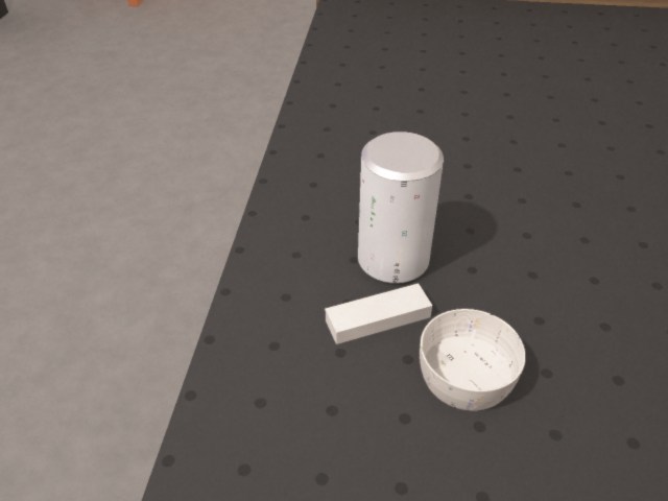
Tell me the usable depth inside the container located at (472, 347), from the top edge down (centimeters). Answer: 2.8
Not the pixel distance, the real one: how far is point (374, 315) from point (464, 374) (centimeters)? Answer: 8.6
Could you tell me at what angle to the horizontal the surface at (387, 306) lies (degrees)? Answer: 0
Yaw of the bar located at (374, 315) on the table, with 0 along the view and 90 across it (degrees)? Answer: 70
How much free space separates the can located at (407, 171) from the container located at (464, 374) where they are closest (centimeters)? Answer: 6.4
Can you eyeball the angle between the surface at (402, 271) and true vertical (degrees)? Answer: 0
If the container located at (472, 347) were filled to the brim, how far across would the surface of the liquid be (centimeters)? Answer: 7.6
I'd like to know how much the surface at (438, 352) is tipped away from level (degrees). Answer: 0
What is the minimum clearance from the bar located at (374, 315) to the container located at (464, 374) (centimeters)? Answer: 2.4
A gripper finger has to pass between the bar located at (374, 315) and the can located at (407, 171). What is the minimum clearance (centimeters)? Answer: 1.4
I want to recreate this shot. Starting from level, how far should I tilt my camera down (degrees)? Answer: 43
